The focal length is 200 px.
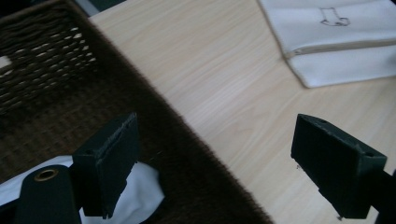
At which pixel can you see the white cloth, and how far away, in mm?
(134, 196), 202 mm

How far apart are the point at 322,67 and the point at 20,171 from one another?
1.550ft

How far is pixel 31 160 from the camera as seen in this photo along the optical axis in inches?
10.05

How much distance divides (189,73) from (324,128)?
0.278 metres

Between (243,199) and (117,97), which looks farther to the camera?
(117,97)

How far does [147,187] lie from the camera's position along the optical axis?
21.4cm

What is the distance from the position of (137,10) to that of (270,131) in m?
0.351

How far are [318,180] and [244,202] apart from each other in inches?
3.33

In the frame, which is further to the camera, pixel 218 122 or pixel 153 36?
pixel 153 36

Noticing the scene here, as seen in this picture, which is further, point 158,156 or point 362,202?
point 158,156

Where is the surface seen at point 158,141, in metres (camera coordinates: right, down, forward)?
(-0.053, 0.041, 0.278)

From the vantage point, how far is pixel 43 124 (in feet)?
0.909

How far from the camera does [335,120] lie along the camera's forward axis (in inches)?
12.20

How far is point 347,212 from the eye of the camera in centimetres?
6.8

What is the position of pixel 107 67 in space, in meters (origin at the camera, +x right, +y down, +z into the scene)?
(-0.125, -0.062, 0.282)

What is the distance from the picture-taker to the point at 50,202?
1.98 inches

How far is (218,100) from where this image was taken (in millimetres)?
318

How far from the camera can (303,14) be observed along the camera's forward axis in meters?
0.418
